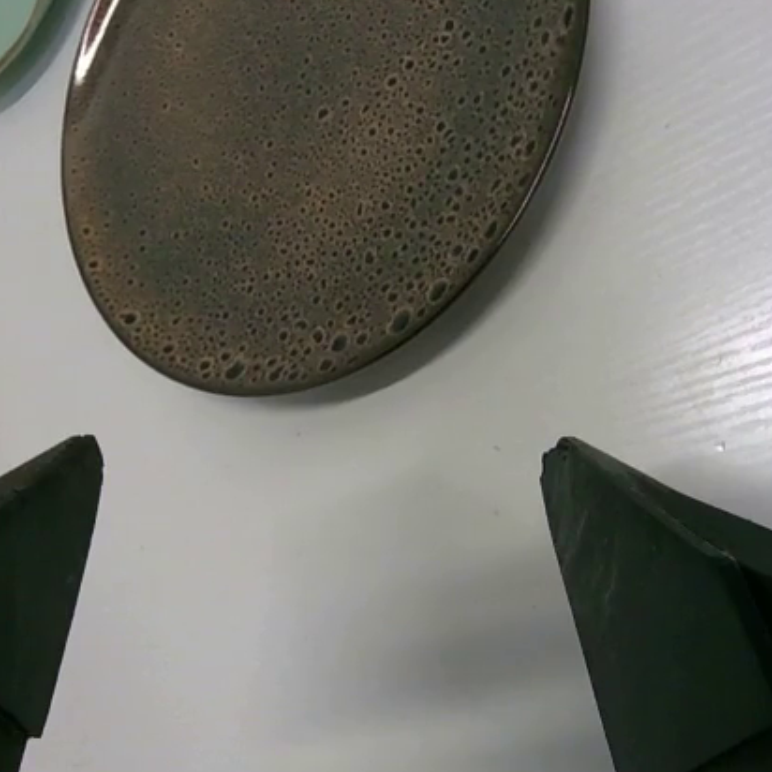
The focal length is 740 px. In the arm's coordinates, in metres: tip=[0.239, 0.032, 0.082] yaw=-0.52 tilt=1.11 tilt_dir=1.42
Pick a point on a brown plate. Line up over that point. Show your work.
Brown plate: at (323, 81)
Spot straight below the gripper: (512, 447)
Gap right in the image ≈ -0.066 m
Gap up in the image ≈ 0.137 m
Image right, in the arm's axes = (cos(yaw), sin(yaw)) = (cos(-0.52), sin(-0.52)) = (0.868, -0.497)
Image up, in the arm's axes = (-sin(yaw), cos(yaw)) = (0.497, 0.868)
Move = gap right × image right + gap up × image up = -0.066 × (0.868, -0.497) + 0.137 × (0.497, 0.868) = (0.011, 0.152) m
Target = tip + move = (0.239, 0.032) + (0.011, 0.152) = (0.250, 0.184) m
Length of the move = √(0.011² + 0.152²) = 0.152 m
Lined up before the move (within 0.02 m)? 0.152 ≥ 0.02, so no
